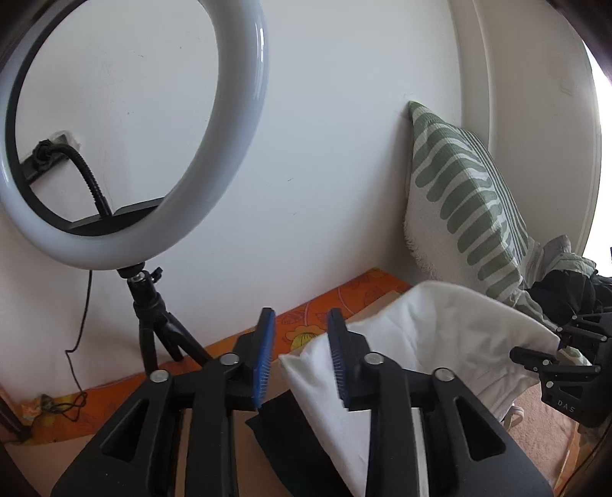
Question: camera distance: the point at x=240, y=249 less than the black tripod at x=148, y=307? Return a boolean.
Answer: False

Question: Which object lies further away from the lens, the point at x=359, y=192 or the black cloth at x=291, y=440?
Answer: The point at x=359, y=192

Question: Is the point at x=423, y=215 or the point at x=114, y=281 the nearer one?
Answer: The point at x=114, y=281

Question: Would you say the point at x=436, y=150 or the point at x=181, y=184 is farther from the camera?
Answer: The point at x=436, y=150

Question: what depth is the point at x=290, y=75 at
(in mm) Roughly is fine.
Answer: 261 millimetres

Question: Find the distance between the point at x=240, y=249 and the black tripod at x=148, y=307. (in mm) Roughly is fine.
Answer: 167 millimetres

